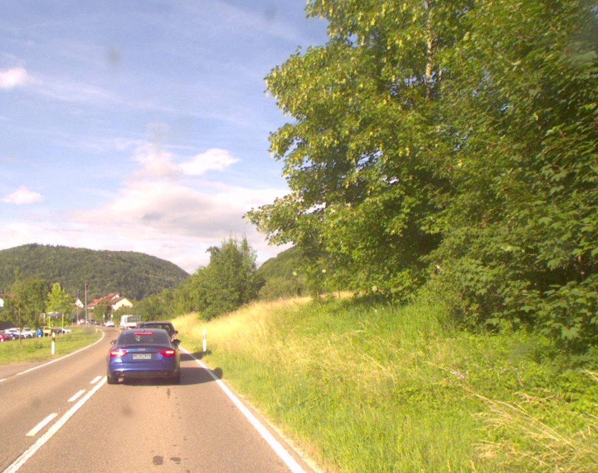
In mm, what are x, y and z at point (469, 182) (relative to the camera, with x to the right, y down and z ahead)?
(2889, -882, 10475)

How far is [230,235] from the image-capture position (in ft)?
152

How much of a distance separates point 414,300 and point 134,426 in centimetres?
992

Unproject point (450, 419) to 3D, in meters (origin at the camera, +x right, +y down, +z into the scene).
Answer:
(2.08, 2.59, 7.67)

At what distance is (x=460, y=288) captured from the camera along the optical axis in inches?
428

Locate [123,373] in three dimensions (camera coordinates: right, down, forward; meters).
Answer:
(-4.01, 3.05, 10.84)

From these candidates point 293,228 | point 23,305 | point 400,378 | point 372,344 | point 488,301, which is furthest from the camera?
point 23,305

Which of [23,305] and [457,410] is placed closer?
[457,410]

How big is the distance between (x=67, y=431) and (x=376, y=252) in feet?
38.2

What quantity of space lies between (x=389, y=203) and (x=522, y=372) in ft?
23.6

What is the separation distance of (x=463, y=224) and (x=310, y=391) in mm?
4474

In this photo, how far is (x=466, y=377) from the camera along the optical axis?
8365 mm

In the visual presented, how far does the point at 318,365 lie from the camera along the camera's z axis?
445 inches

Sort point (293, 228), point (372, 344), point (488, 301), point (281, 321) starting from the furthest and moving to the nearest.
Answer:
point (281, 321), point (293, 228), point (372, 344), point (488, 301)

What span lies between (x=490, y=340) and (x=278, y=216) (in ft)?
25.5

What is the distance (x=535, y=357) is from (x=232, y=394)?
5.29 metres

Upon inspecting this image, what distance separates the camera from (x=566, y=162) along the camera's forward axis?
25.5 feet

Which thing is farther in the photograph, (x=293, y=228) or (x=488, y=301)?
(x=293, y=228)

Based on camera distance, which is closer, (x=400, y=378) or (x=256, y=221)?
(x=400, y=378)

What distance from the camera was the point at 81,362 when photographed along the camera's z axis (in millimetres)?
17984

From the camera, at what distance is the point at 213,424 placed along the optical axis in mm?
7098

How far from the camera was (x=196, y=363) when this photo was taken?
17930 mm

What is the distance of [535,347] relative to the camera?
907 centimetres
